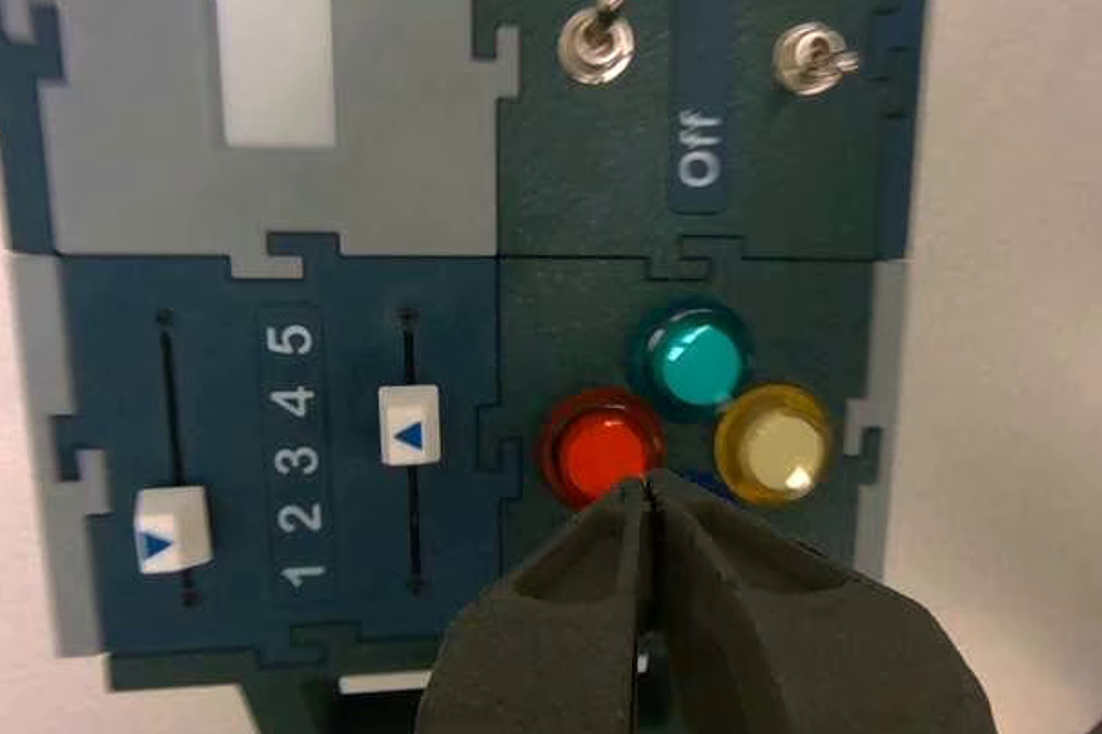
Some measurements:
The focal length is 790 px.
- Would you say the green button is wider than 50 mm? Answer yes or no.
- No.
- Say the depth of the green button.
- Approx. 196 mm.
